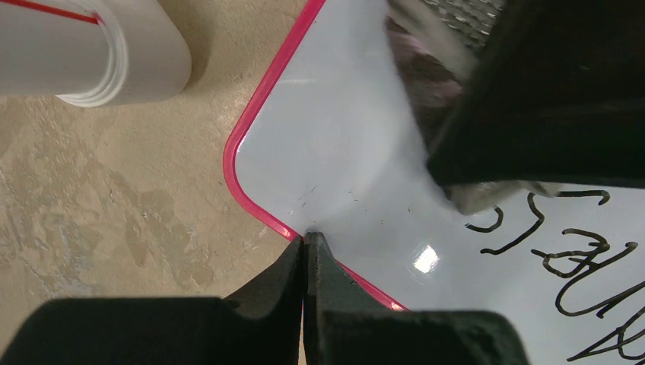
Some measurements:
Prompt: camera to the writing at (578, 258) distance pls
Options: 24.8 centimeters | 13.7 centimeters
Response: 13.7 centimeters

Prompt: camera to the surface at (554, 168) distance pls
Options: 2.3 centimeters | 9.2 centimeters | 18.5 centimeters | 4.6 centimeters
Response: 9.2 centimeters

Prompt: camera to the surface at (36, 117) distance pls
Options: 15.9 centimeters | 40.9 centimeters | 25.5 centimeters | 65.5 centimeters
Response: 15.9 centimeters

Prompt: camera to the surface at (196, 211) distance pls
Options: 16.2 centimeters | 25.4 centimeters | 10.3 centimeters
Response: 16.2 centimeters

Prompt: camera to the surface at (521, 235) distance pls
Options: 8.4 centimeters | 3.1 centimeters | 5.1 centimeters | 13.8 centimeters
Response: 13.8 centimeters

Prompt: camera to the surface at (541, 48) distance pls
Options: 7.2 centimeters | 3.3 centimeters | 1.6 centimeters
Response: 7.2 centimeters

